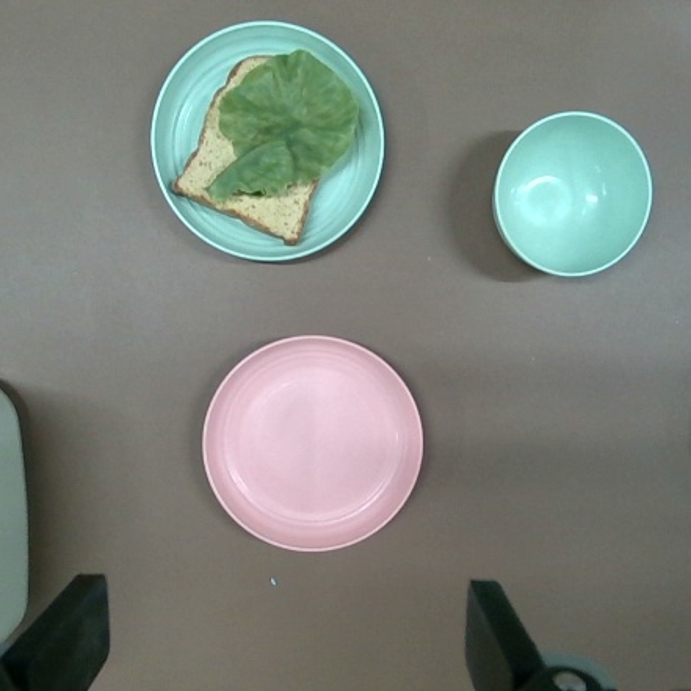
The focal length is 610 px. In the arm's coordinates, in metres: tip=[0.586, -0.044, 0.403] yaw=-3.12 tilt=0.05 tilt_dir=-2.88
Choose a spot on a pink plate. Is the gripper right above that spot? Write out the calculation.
Pink plate: at (314, 437)
Spot straight below the gripper: (296, 416)
Error right in the picture ≈ 0.016 m
Error up in the picture ≈ -0.020 m
Picture right, in the arm's axes = (cos(yaw), sin(yaw)) = (cos(-3.12), sin(-3.12)) = (-1.000, -0.022)
Picture up, in the arm's axes = (-sin(yaw), cos(yaw)) = (0.022, -1.000)
Move = error right × picture right + error up × picture up = 0.016 × (-1.000, -0.022) + (-0.020) × (0.022, -1.000) = (-0.016, 0.020) m
Goal = tip + move = (0.586, -0.044) + (-0.016, 0.020) = (0.570, -0.024) m
Length of the move = √((-0.016)² + 0.020²) = 0.026 m
Lined up (within 0.02 m)? 0.026 ≥ 0.02, so no
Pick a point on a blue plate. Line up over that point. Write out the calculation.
Blue plate: at (345, 191)
Spot straight below the gripper: (296, 416)
Error right in the picture ≈ 0.047 m
Error up in the picture ≈ 0.202 m
Picture right, in the arm's axes = (cos(yaw), sin(yaw)) = (cos(-3.12), sin(-3.12)) = (-1.000, -0.022)
Picture up, in the arm's axes = (-sin(yaw), cos(yaw)) = (0.022, -1.000)
Move = error right × picture right + error up × picture up = 0.047 × (-1.000, -0.022) + 0.202 × (0.022, -1.000) = (-0.043, -0.203) m
Goal = tip + move = (0.586, -0.044) + (-0.043, -0.203) = (0.543, -0.247) m
Length of the move = √((-0.043)² + (-0.203)²) = 0.208 m
Lined up before the move (within 0.02 m)? 0.208 ≥ 0.02, so no
